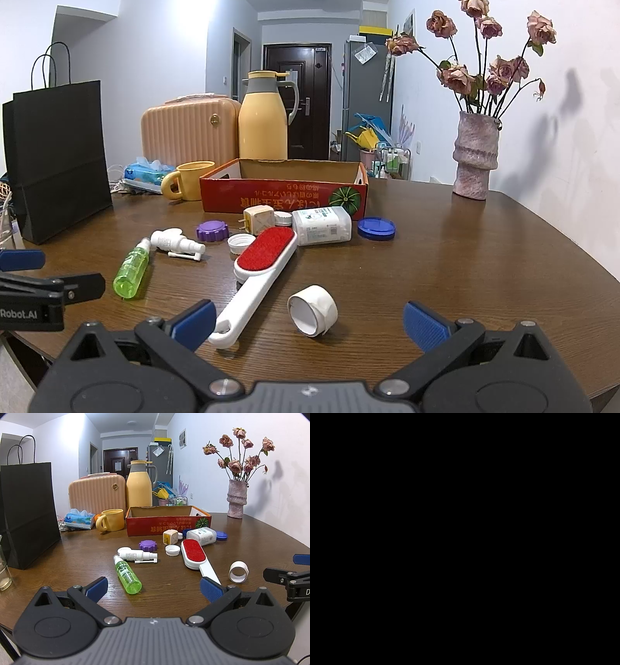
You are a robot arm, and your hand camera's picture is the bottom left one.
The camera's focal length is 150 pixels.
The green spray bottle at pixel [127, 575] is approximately 3.3 centimeters in width.
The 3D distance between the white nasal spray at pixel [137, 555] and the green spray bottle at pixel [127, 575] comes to 9.5 centimeters.
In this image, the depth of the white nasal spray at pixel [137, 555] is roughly 35.9 centimeters.
